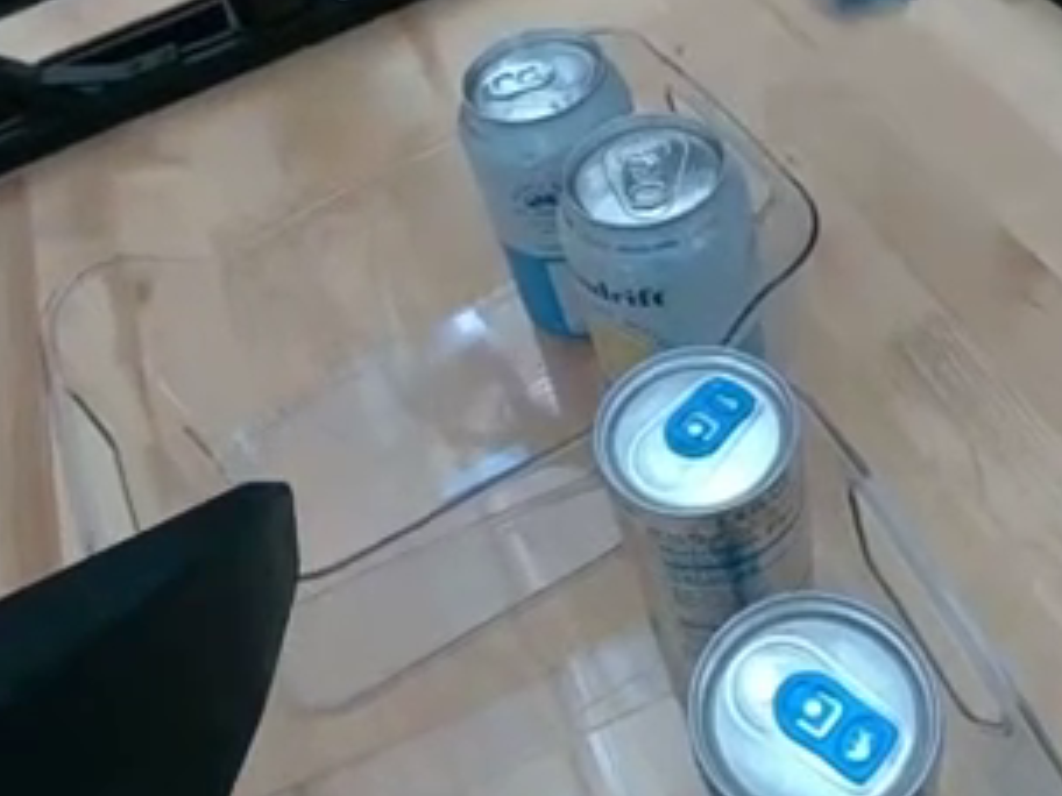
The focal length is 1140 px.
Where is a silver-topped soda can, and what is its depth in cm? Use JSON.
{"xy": [546, 92], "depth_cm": 40.4}
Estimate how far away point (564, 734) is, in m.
0.384
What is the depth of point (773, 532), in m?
0.288
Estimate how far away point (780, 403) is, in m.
0.290
